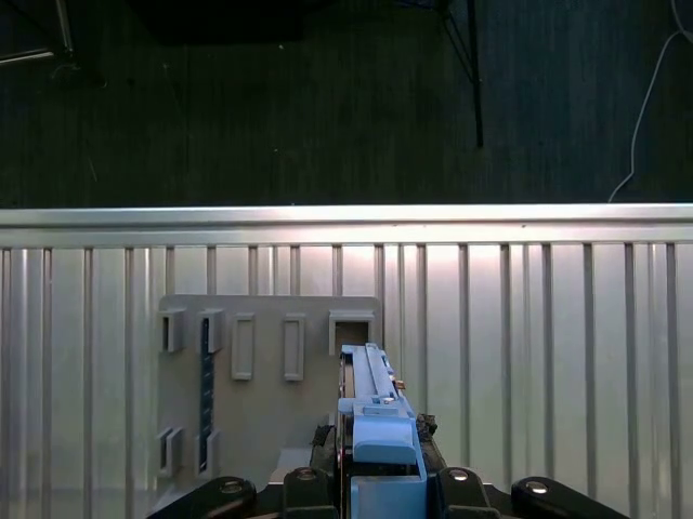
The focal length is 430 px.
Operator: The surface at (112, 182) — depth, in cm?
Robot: ~122.1 cm
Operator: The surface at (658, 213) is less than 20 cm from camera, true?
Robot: Nope
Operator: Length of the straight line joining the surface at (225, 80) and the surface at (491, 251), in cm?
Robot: ~108.7 cm
